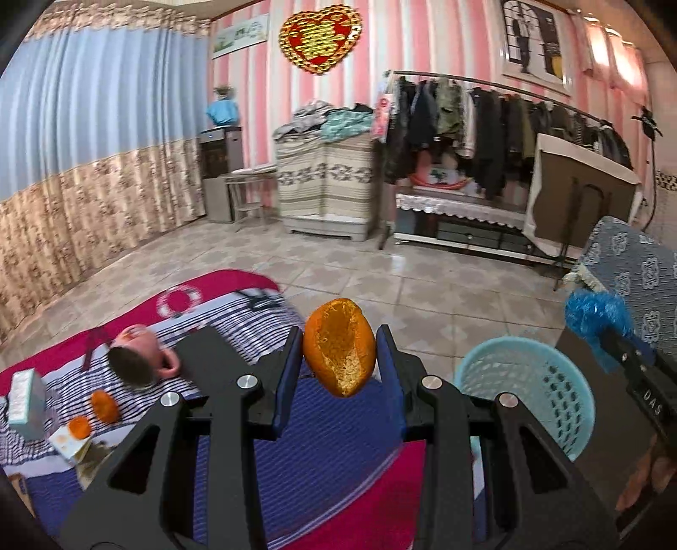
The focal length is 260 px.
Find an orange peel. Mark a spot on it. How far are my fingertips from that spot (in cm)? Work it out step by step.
Where the fingertips would meet: at (338, 337), depth ≈ 13.1 cm
Orange peel: at (339, 347), depth ≈ 10.8 cm
Ahead = object depth - fingertip depth = 10.8 - 13.1 = -2.3 cm
Right of the fingertips ≈ 0.1 cm
Down from the fingertips ≈ -0.2 cm
Total distance = √(ahead² + right² + down²) = √((-2.3)² + 0.1² + (-0.2)²) = 2.3 cm
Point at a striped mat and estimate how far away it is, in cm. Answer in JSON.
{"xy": [317, 451], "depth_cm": 21.5}
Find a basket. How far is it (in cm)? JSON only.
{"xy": [525, 381], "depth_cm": 35.3}
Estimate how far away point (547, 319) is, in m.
1.108
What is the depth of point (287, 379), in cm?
8.1
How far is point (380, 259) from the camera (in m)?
1.765
